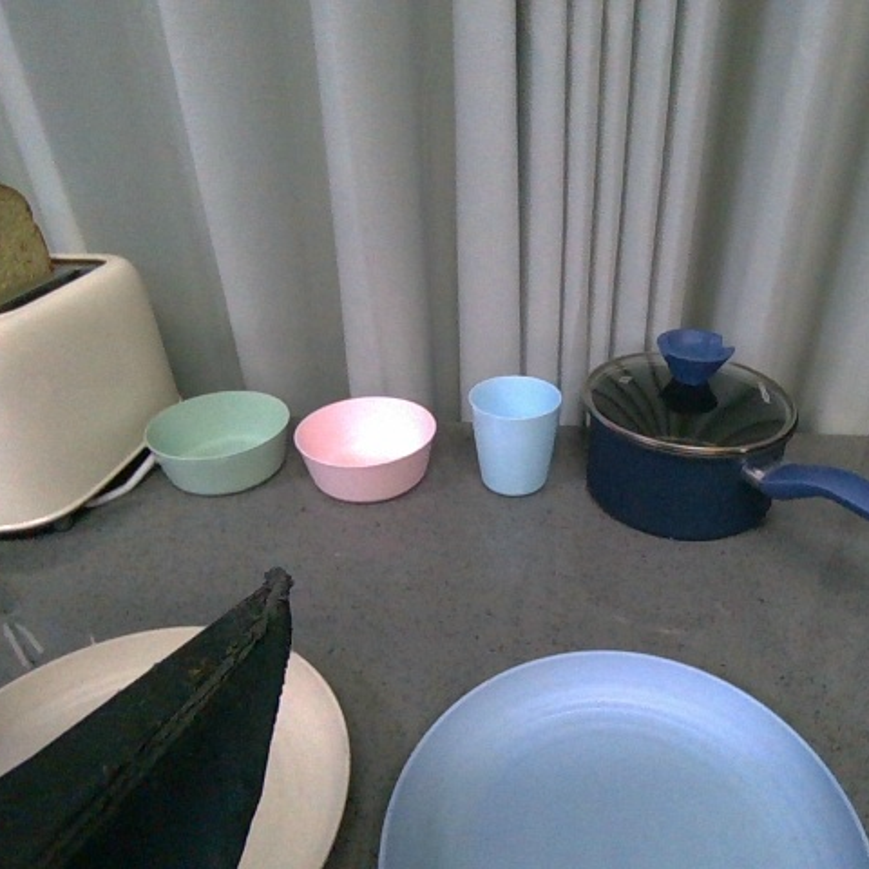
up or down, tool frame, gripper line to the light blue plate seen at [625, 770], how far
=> Down: 27.1 cm.
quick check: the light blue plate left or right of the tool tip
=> Right.
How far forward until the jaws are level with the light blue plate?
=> 16.7 cm.
